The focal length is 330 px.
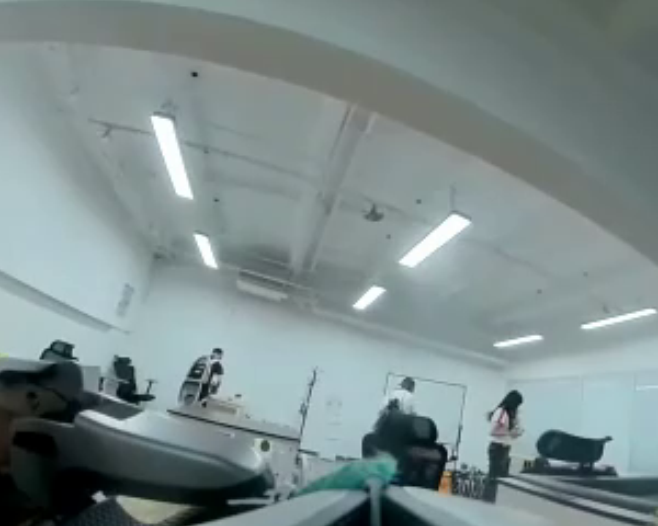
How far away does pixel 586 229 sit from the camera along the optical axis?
10.400ft

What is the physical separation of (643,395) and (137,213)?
25.930 feet

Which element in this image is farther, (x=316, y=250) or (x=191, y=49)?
(x=316, y=250)

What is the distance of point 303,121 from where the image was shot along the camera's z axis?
3006 millimetres

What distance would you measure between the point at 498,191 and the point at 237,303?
462.5cm

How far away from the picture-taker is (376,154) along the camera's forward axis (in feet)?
10.816

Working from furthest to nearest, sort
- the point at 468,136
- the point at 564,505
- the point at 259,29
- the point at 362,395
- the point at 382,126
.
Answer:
1. the point at 362,395
2. the point at 382,126
3. the point at 468,136
4. the point at 259,29
5. the point at 564,505

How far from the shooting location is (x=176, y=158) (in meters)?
2.828

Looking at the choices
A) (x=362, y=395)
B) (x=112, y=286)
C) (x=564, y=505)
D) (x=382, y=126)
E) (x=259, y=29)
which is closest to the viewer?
(x=564, y=505)

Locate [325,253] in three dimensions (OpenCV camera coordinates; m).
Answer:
(-0.056, -0.163, 5.399)

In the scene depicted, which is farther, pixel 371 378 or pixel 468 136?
pixel 371 378

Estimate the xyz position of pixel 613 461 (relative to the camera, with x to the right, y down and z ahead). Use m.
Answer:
(4.005, 2.698, 3.076)

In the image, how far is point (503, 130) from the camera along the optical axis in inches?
41.89

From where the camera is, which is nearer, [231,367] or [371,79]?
[371,79]

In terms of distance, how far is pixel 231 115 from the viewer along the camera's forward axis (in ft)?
10.141

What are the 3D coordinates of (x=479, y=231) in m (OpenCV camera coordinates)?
(1.845, -0.440, 3.864)

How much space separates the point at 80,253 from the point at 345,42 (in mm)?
4470

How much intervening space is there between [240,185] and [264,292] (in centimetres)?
234.2

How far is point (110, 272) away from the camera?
15.534ft

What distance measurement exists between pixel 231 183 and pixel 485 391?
214.68 inches

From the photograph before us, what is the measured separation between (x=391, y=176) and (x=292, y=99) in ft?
4.289

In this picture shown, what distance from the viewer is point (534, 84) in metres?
1.168

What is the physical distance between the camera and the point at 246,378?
215.30 inches
